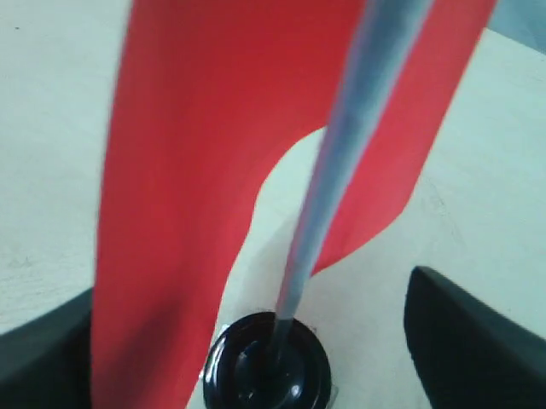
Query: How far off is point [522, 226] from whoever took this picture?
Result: ~11.7 inches
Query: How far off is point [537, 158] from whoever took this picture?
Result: ~13.1 inches
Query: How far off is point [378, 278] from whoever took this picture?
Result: ~10.4 inches
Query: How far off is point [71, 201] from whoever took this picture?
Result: ~10.9 inches
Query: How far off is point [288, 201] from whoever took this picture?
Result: ~11.4 inches
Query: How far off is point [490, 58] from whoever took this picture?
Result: ~15.6 inches
